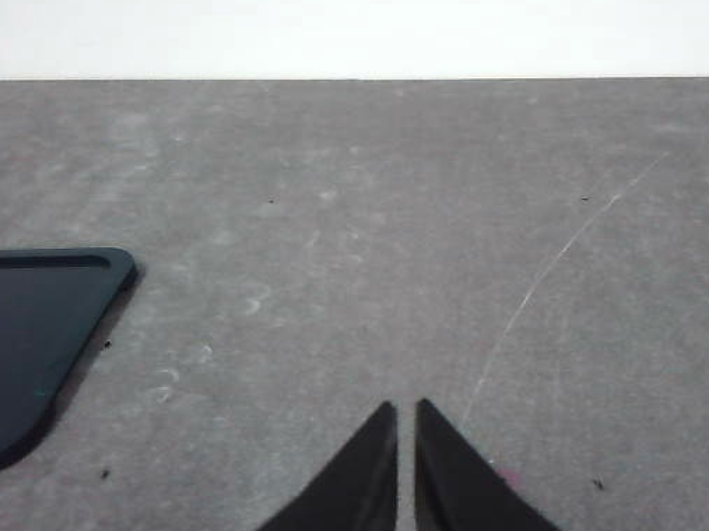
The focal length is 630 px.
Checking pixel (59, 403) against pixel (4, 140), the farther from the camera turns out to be pixel (4, 140).
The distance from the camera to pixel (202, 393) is 30 cm.
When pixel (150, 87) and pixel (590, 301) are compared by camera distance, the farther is pixel (150, 87).
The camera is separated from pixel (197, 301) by 36 cm.
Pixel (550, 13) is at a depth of 65 cm.
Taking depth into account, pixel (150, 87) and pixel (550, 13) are 43 cm apart.
